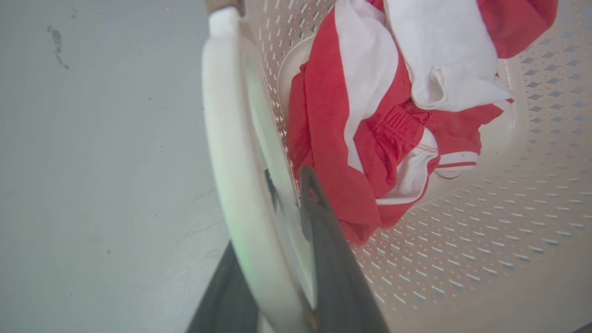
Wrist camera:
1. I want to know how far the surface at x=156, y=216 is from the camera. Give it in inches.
About 8.7 inches from the camera.
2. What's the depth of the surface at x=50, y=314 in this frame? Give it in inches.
9.0 inches from the camera.
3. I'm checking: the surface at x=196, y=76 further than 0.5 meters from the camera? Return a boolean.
false
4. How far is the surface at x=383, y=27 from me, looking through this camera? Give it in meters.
0.162 meters, roughly.
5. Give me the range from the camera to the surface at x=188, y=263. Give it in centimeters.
22.5 centimeters or so.
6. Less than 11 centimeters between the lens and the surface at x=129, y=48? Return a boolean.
false
